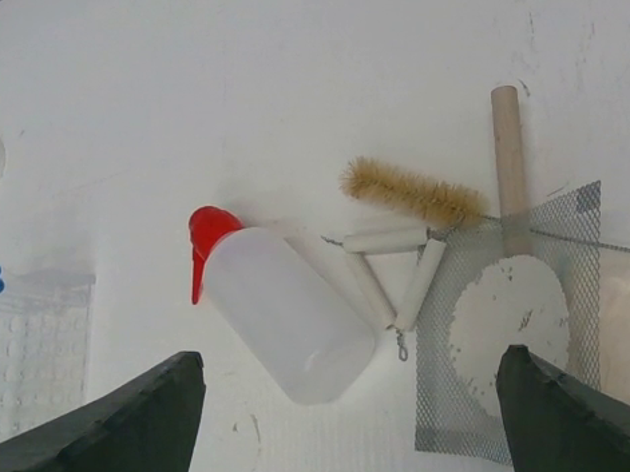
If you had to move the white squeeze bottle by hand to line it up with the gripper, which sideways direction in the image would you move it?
right

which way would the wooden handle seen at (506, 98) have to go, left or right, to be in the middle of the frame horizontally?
left

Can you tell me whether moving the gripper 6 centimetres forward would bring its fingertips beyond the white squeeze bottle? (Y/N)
N

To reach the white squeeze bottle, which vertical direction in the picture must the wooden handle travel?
down

